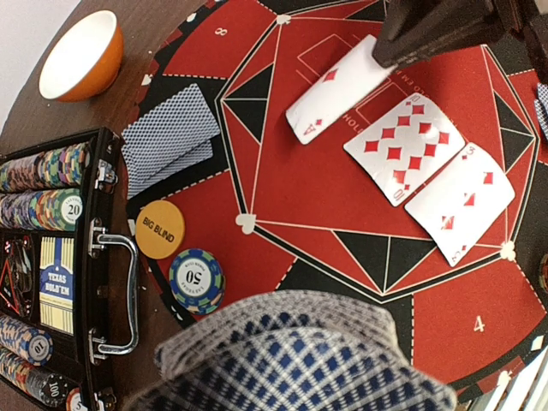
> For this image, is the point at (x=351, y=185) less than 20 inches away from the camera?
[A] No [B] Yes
B
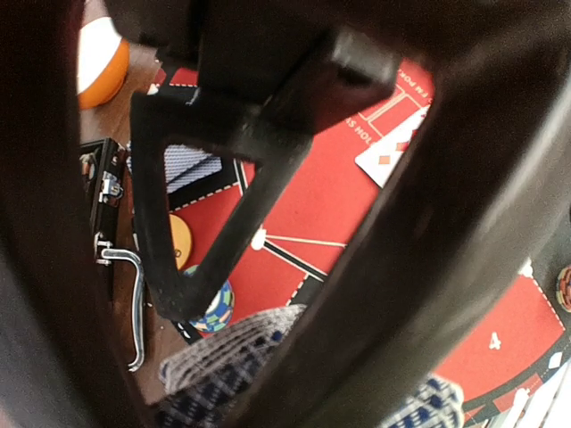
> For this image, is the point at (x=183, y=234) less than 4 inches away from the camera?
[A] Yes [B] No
B
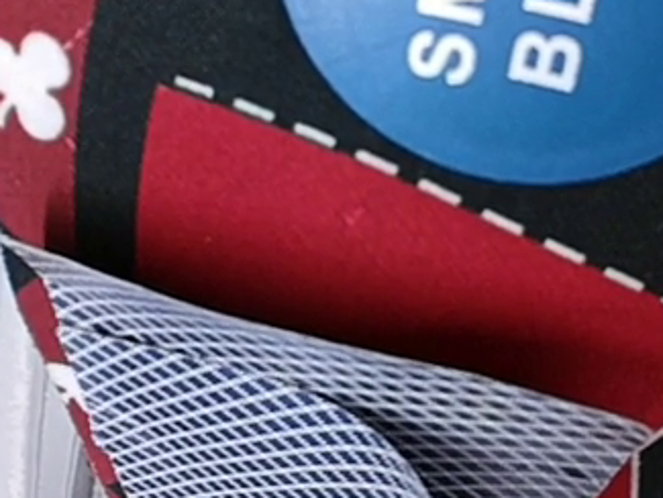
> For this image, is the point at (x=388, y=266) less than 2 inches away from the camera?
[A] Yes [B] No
B
